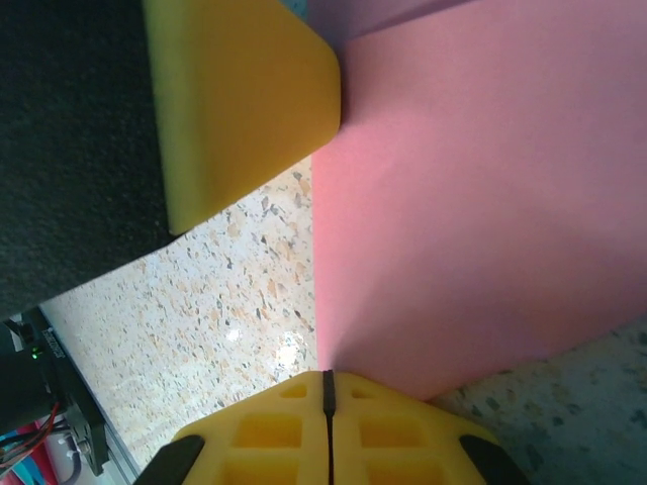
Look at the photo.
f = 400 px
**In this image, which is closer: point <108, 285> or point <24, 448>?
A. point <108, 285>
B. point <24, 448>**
A. point <108, 285>

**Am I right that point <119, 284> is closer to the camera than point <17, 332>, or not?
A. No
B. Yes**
B. Yes

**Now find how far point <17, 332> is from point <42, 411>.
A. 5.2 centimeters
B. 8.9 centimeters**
B. 8.9 centimeters

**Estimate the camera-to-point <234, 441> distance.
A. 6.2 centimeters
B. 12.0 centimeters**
A. 6.2 centimeters

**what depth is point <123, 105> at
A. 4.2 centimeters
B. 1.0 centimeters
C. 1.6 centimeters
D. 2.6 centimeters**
A. 4.2 centimeters

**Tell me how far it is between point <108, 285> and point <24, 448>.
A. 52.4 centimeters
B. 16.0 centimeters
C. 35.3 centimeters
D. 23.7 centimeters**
D. 23.7 centimeters

